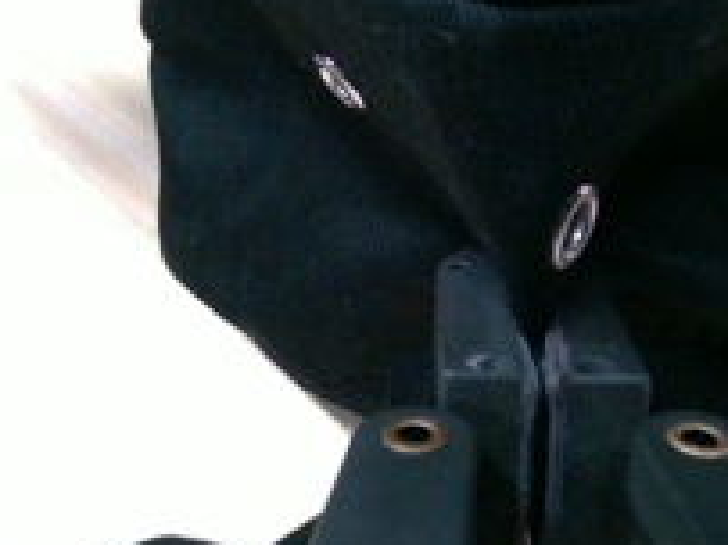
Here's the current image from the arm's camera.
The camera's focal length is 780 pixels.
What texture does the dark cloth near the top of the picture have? Fine ribbed or woven lines
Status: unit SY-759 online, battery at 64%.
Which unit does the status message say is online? The status message says unit SY-759 is online.
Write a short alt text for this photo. Close-up of dark fabric with metal-rimmed holes, beside dark gripper fingers and a bright white surface.
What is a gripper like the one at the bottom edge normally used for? Grasping and holding objects
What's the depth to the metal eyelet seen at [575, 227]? Maybe 0.083 metres.
